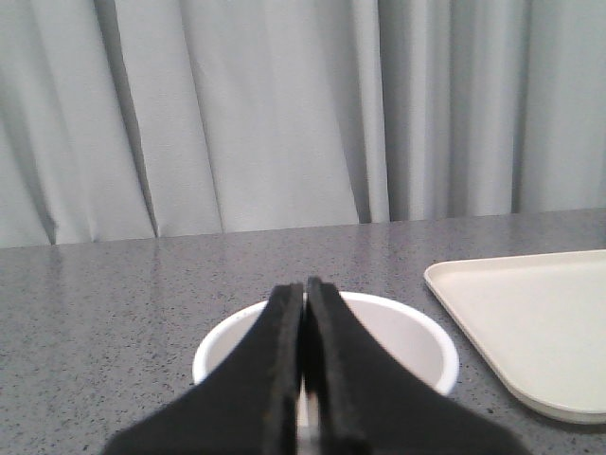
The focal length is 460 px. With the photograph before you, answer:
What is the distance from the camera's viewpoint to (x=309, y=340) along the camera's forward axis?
102 mm

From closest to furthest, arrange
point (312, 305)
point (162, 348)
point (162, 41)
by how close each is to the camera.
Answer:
point (312, 305) < point (162, 348) < point (162, 41)

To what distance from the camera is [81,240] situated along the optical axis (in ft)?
2.110

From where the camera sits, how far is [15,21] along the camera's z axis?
582 millimetres

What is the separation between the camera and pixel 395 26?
0.620 m

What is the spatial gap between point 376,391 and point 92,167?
2.040ft

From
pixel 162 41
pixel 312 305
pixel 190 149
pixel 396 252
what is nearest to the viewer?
pixel 312 305

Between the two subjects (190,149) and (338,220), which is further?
(338,220)

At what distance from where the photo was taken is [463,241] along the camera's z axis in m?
0.547

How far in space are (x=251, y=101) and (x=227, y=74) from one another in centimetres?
4.6

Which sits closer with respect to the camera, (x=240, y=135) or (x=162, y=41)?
(x=162, y=41)

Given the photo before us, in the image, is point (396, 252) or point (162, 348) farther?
point (396, 252)

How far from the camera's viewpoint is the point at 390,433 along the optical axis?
5.5 cm

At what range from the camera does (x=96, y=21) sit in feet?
1.897

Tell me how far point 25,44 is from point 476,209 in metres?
0.635

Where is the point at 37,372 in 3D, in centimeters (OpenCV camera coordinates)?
(-18.9, 11.7, 33.2)

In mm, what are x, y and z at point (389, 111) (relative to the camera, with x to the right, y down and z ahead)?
(120, -133, 650)

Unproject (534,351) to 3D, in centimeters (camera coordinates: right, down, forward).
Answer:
(15.5, 9.7, 31.5)

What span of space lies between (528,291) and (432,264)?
0.100 meters

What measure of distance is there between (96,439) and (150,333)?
11.9cm

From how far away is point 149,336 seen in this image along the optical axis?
37.1cm

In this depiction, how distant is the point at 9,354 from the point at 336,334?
1.206ft

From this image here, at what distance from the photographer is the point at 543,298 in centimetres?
38.9
